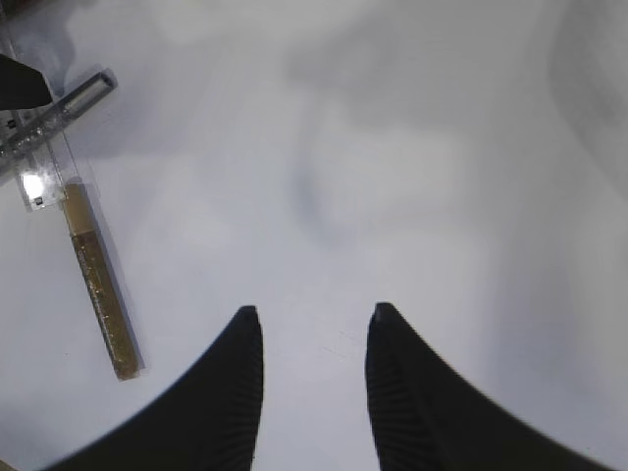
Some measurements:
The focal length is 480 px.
Is the tool tip left of the gold tube @ [85, 242]? -> nope
What is the forward (approach-axis) distance from the jaw tips to the gold tube @ [85, 242]? -> Around 6.9 in forward.
